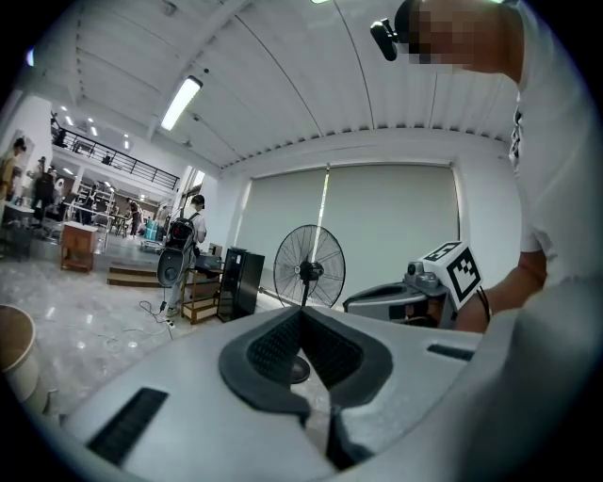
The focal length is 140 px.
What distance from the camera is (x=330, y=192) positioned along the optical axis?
2057 mm

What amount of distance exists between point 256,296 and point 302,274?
117.6cm

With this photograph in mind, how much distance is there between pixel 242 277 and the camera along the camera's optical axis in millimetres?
1731

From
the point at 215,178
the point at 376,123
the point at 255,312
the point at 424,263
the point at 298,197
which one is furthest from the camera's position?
the point at 215,178

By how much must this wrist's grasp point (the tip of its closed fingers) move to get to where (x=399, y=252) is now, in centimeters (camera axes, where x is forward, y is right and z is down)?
(135.9, 117.8, 13.0)

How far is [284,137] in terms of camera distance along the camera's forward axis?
2.074 meters

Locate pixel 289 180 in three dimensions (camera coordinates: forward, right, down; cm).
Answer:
(249.0, -17.3, -104.4)

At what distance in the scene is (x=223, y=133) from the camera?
2.012m

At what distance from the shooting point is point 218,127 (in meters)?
1.862

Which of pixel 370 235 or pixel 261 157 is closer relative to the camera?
pixel 370 235

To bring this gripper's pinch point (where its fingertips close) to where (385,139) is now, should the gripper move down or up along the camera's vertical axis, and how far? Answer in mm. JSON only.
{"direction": "up", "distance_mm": 1320}

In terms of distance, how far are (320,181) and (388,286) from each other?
2.215 meters

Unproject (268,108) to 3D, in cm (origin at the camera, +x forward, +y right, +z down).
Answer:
(150.3, -41.8, -173.4)

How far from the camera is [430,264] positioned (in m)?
0.168

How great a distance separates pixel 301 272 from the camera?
121.7 centimetres

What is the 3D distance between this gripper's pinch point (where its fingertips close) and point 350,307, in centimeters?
10.1

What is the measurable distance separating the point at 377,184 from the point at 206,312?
293.5cm

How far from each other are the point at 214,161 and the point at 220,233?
1866 millimetres

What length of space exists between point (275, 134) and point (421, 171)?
2238mm

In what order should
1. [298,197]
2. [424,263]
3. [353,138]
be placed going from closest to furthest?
[424,263]
[353,138]
[298,197]

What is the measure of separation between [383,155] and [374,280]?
1.655 m

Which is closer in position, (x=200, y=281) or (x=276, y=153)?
(x=200, y=281)

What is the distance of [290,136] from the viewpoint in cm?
201.4

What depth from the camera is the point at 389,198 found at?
1629 mm

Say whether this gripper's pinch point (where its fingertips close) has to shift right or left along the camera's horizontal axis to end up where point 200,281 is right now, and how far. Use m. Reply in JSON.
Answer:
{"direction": "left", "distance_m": 1.503}

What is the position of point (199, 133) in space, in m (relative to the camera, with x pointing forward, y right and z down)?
(1.962, -1.855, -1.940)
